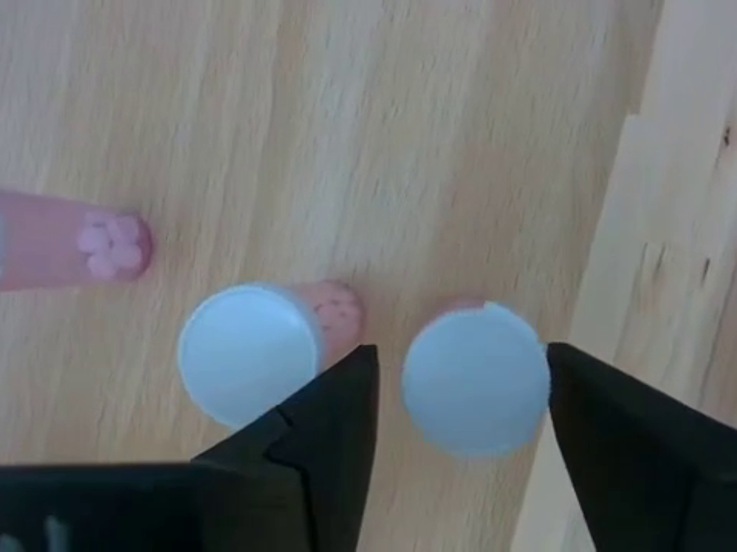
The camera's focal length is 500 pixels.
(1) How far away does the pink bottle at pixel (476,382) sit from the point where this was shot (centimetres)? Format: JSON
Solution: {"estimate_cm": 8}
(2) How far away does point (622,523) sit from the point where this was shot (centimetres)? Format: JSON
Solution: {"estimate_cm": 7}
(3) How far away does point (177,98) sit from the point where this was shot (centimetres)? Format: JSON
Solution: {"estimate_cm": 15}
(4) How far away does point (479,141) sit from the point where this was shot (centimetres)? Format: JSON
Solution: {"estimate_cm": 14}
(5) How far away does point (725,105) sit from the point where this was shot (centimetres)? Format: JSON
Solution: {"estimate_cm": 26}
(6) How far away does point (229,75) sit from the point where this was shot (centimetres)? Format: JSON
Solution: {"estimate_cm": 15}
